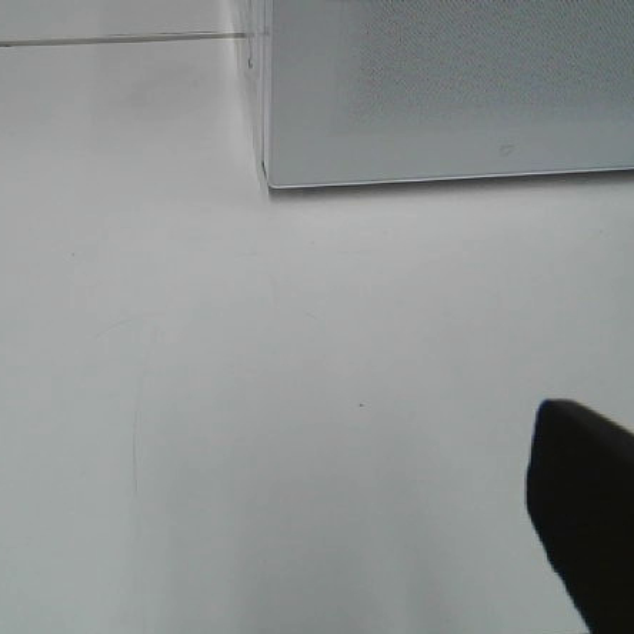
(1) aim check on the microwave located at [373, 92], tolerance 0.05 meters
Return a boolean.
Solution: false
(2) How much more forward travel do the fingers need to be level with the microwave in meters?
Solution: 0.392 meters
